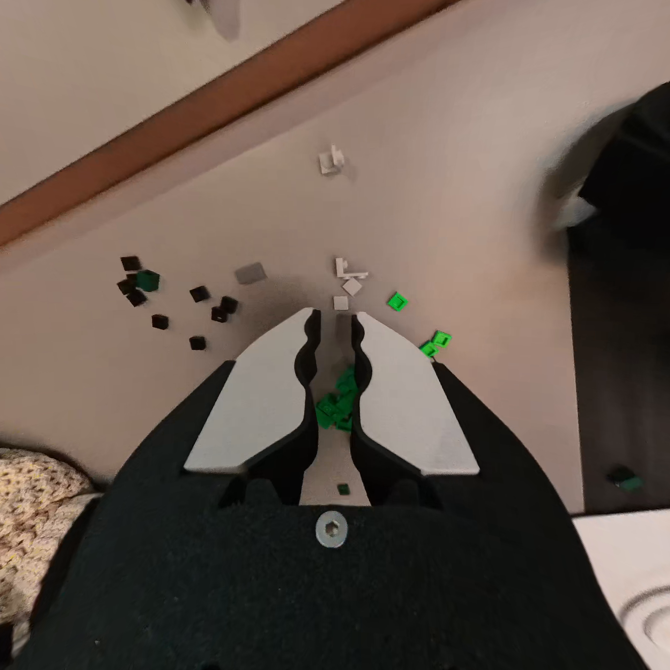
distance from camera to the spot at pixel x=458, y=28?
About 0.112 m from the camera.
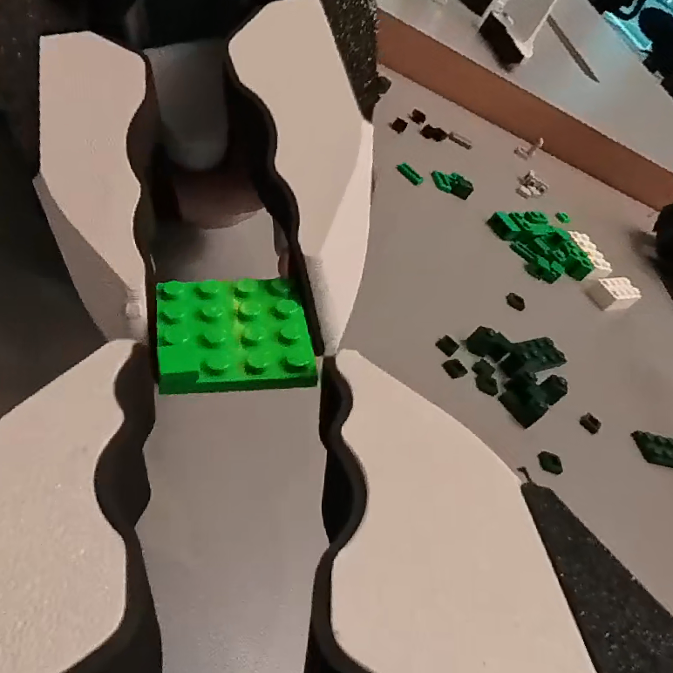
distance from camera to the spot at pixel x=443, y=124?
About 0.516 m from the camera.
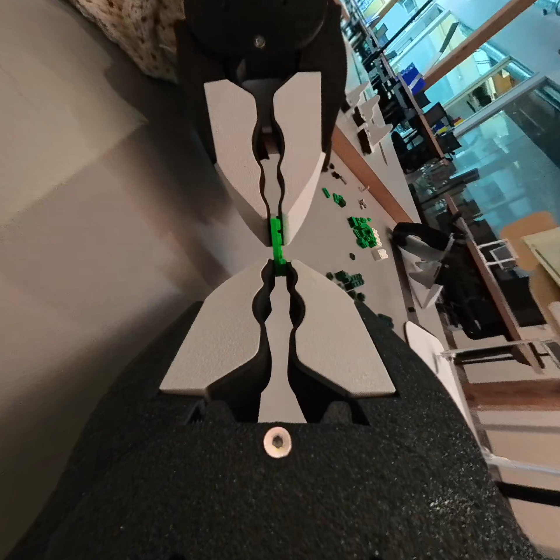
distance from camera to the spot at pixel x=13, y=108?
About 0.114 m from the camera.
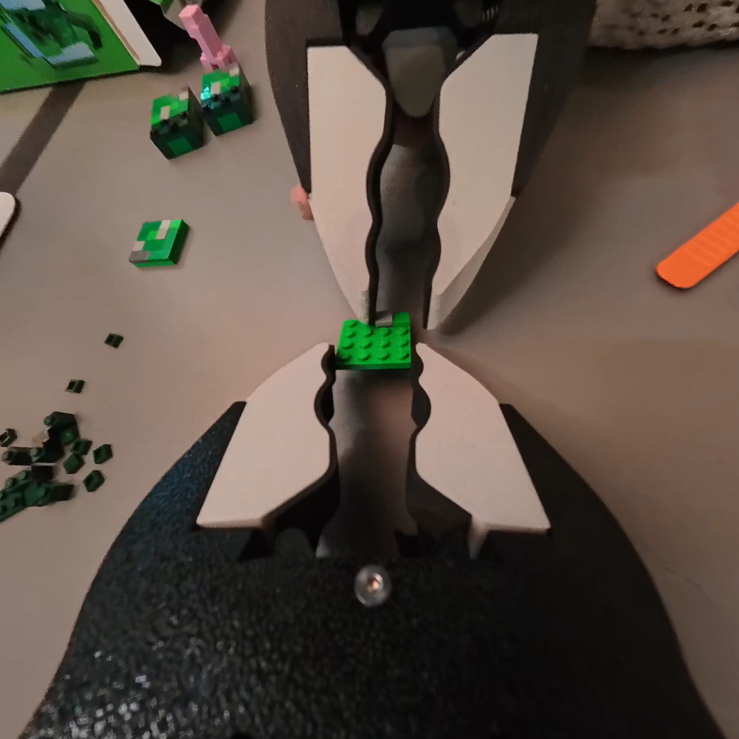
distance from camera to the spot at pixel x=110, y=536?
About 0.153 m from the camera.
